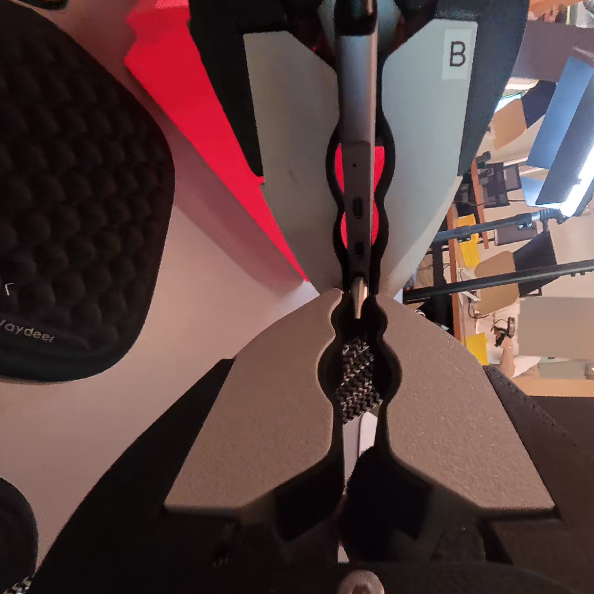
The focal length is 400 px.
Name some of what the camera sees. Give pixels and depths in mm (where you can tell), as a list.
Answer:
- white table [149, 378]: 276 mm
- red block [194, 117]: 316 mm
- hub [355, 97]: 104 mm
- black-and-white braided usb-c cable [355, 377]

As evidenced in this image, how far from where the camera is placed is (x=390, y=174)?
0.126 m

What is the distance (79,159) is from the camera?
241 mm

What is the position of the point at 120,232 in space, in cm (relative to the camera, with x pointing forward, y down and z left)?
(25.3, -3.5, 9.8)

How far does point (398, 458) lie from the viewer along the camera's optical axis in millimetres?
68

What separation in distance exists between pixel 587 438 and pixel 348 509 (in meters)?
0.416

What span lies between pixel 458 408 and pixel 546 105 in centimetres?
308.1

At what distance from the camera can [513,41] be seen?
0.107m

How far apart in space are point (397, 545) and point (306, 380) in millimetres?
212

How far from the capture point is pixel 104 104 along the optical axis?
0.261 meters

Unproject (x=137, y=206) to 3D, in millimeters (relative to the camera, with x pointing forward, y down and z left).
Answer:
(266, -53, 93)

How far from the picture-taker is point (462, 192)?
8.271 feet

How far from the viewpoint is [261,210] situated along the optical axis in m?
0.389

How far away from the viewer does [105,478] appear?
0.237 feet
